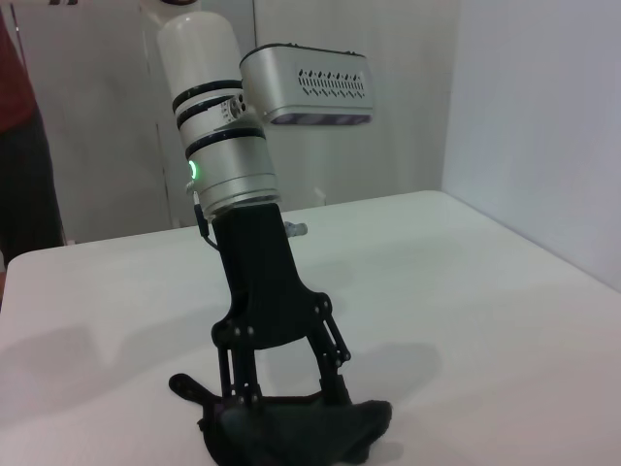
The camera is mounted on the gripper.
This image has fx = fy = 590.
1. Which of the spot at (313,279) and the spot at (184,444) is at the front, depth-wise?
spot at (184,444)
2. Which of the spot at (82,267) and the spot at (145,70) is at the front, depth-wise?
spot at (82,267)
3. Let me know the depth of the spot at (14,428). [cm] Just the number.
42.6
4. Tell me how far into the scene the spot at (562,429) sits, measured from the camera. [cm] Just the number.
42.4
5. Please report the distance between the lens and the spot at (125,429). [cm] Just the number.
42.5
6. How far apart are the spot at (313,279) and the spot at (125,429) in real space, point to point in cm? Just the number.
25.5
